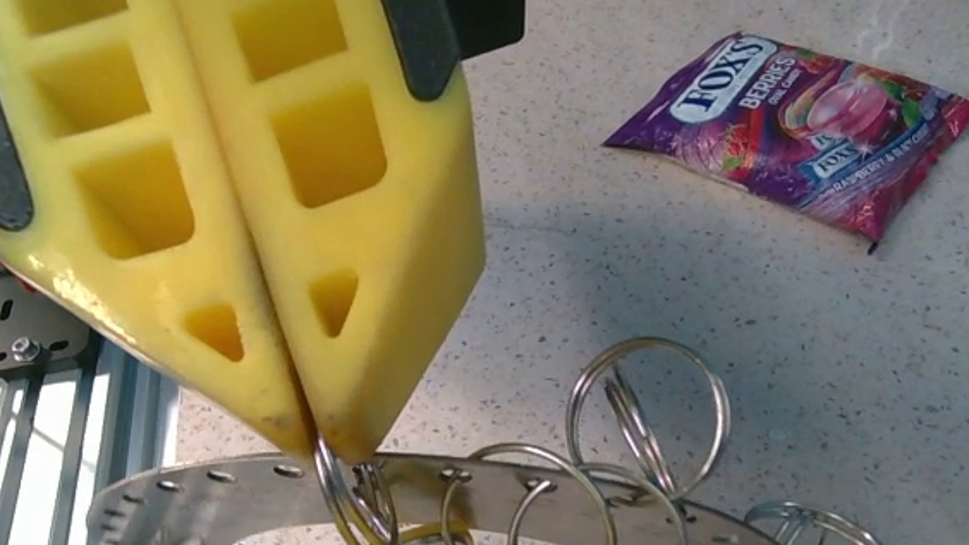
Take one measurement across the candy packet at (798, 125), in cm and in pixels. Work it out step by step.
Physical size ≈ 16.1 cm
Edges: (671, 78), (927, 174)
Size in the image = √((927 − 671)² + (174 − 78)²) = 273 px
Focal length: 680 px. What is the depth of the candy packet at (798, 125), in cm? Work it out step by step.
Depth = focal length × physical size ÷ size in the image = 680 × 16.1 ÷ 273 = 40.1 cm
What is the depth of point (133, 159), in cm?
6.7
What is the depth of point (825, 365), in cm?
32.0
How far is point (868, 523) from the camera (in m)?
0.276
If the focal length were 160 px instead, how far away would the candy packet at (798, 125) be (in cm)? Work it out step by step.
Depth = focal length × physical size ÷ size in the image = 160 × 16.1 ÷ 273 = 9.4 cm
